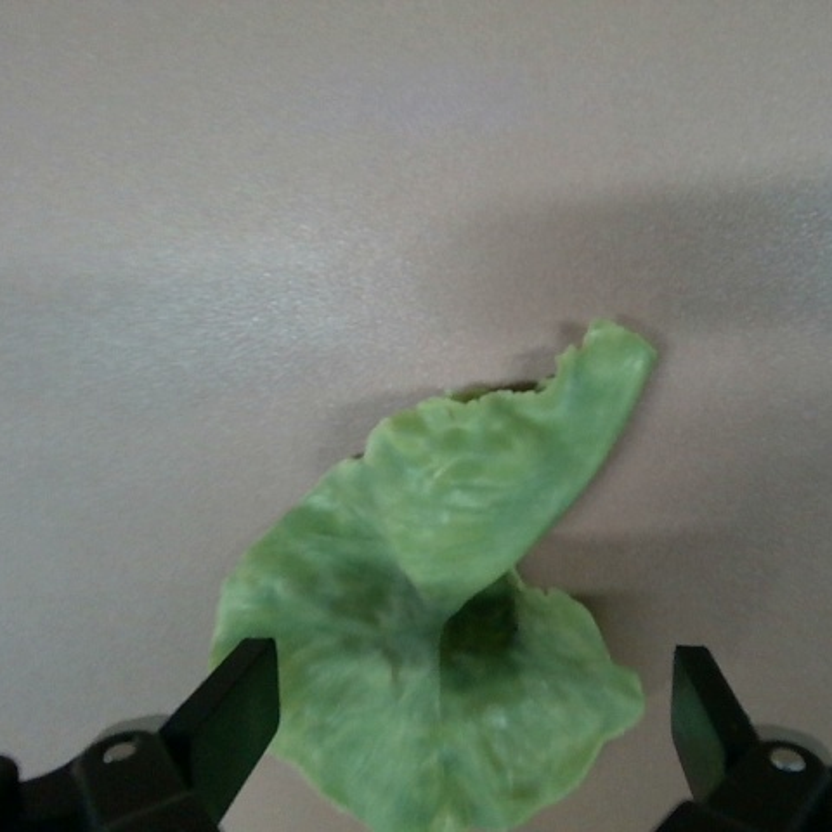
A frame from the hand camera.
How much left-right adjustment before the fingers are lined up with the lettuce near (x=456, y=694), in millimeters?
Left: 5 millimeters.
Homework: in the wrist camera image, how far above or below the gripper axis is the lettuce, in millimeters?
Down: 6 millimeters.
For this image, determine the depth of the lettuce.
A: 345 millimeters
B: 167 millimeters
B
